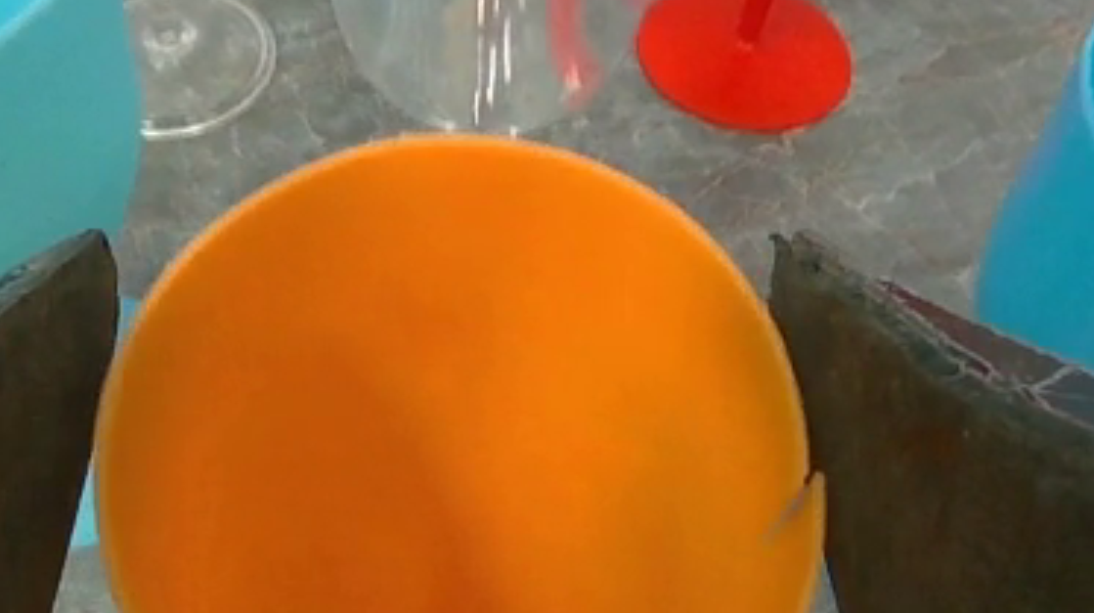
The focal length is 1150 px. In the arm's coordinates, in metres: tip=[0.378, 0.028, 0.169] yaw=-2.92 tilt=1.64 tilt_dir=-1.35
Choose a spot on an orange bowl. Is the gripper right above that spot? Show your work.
Orange bowl: pixel (456, 456)
Where the gripper would land: (435, 354)
Gap right in the picture: about 0.004 m
Gap up in the picture: about -0.005 m
Picture right, in the arm's axes = (cos(yaw), sin(yaw)) = (cos(-2.92), sin(-2.92)) = (-0.976, -0.220)
Picture up, in the arm's axes = (-sin(yaw), cos(yaw)) = (0.220, -0.976)
Move = gap right * picture right + gap up * picture up = 0.004 * (-0.976, -0.220) + (-0.005) * (0.220, -0.976) = (-0.005, 0.004) m
New position = tip + move = (0.378, 0.028) + (-0.005, 0.004) = (0.373, 0.032) m
Distance to move = sqrt((-0.005)^2 + 0.004^2) = 0.006 m
Lined up (within 0.02 m)? 0.006 < 0.02, so yes
